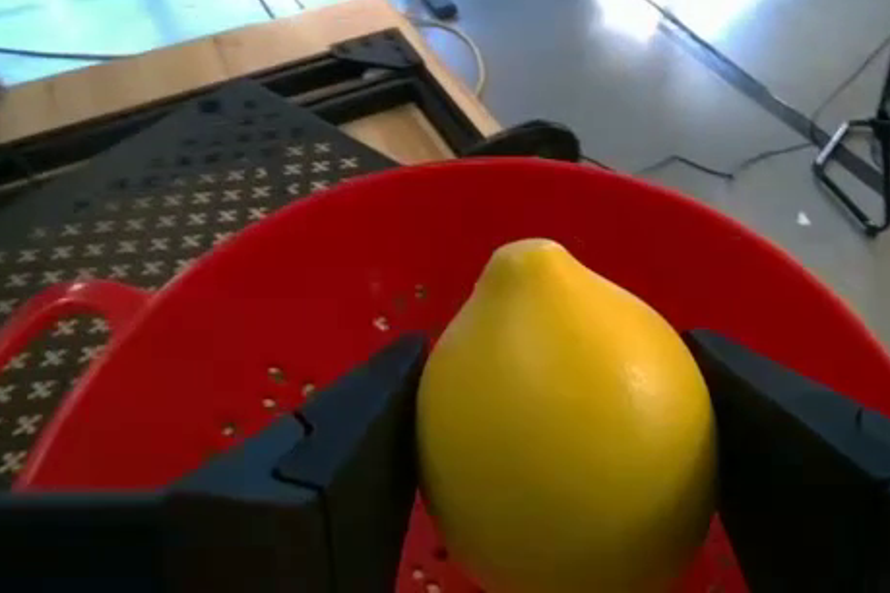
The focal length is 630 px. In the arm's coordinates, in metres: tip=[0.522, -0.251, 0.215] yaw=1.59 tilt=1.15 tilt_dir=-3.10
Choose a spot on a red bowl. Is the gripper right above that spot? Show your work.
Red bowl: at (243, 351)
Going straight down, the gripper lands at: (566, 352)
Offset right in the image ~ -0.069 m
Offset up in the image ~ 0.017 m
Image right, in the arm's axes = (cos(yaw), sin(yaw)) = (cos(1.59), sin(1.59)) = (-0.019, 1.000)
Image up, in the arm's axes = (-sin(yaw), cos(yaw)) = (-1.000, -0.019)
Move = offset right * image right + offset up * image up = -0.069 * (-0.019, 1.000) + 0.017 * (-1.000, -0.019) = (-0.016, -0.069) m
Goal = tip + move = (0.522, -0.251) + (-0.016, -0.069) = (0.506, -0.320) m
Length of the move = sqrt((-0.016)**2 + (-0.069)**2) = 0.071 m
Lined up (within 0.02 m)? 0.071 >= 0.02, so no
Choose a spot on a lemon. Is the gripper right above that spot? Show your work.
Lemon: at (565, 404)
Going straight down, the gripper lands at: (566, 352)
Offset right in the image ~ -0.002 m
Offset up in the image ~ -0.023 m
Image right, in the arm's axes = (cos(yaw), sin(yaw)) = (cos(1.59), sin(1.59)) = (-0.019, 1.000)
Image up, in the arm's axes = (-sin(yaw), cos(yaw)) = (-1.000, -0.019)
Move = offset right * image right + offset up * image up = -0.002 * (-0.019, 1.000) + (-0.023) * (-1.000, -0.019) = (0.023, -0.002) m
Goal = tip + move = (0.522, -0.251) + (0.023, -0.002) = (0.545, -0.253) m
Length of the move = sqrt(0.023**2 + (-0.002)**2) = 0.023 m
Lined up (within 0.02 m)? 0.023 >= 0.02, so no
